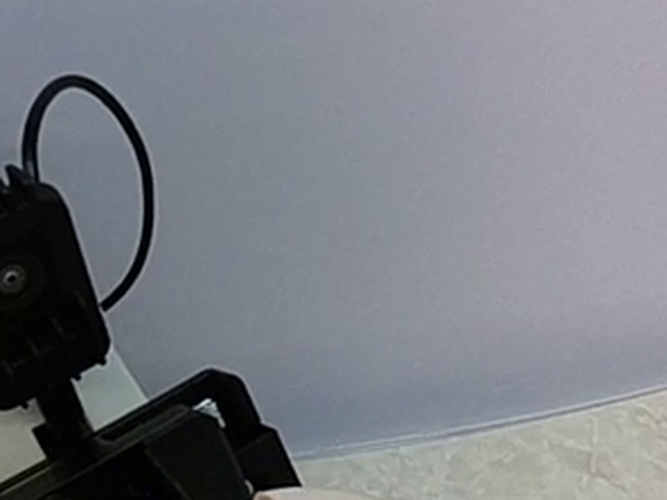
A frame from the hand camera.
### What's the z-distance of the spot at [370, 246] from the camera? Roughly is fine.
24 inches

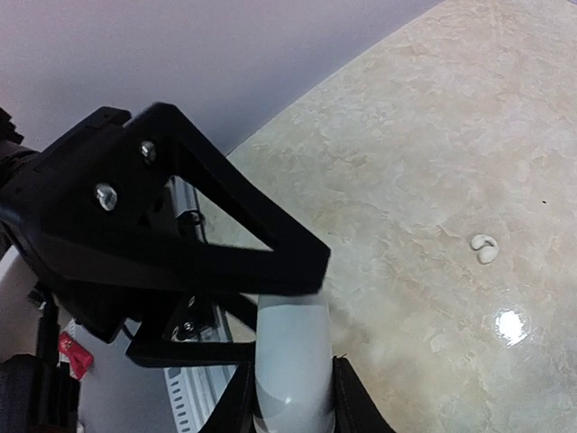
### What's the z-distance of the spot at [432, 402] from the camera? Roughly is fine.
8 inches

